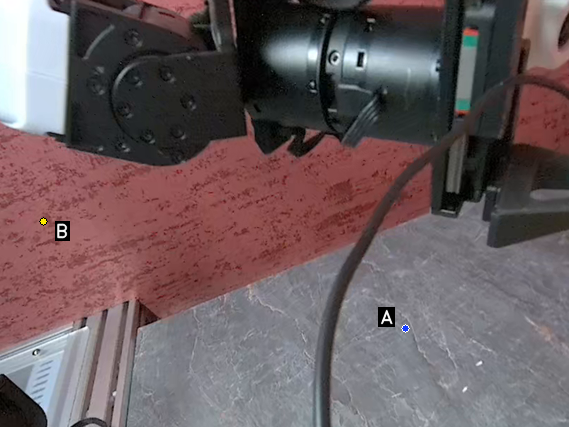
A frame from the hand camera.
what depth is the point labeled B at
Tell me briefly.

Looks like 60.1 centimetres.

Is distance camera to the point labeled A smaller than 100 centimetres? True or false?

True.

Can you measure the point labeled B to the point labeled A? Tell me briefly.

About 44.2 centimetres.

